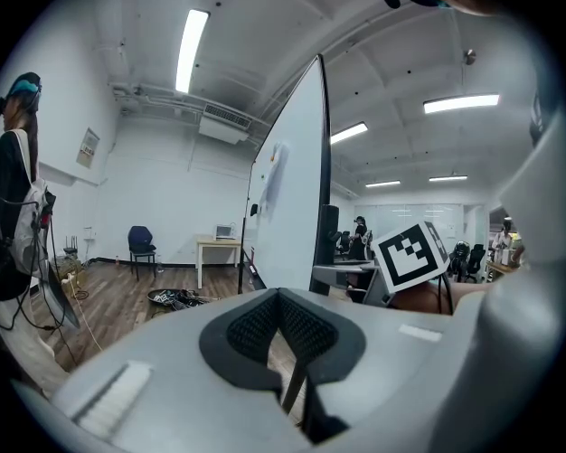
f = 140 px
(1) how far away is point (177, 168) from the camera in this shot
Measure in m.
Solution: 2.15 metres
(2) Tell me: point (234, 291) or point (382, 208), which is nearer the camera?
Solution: Point (234, 291)
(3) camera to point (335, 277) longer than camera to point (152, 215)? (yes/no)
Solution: No
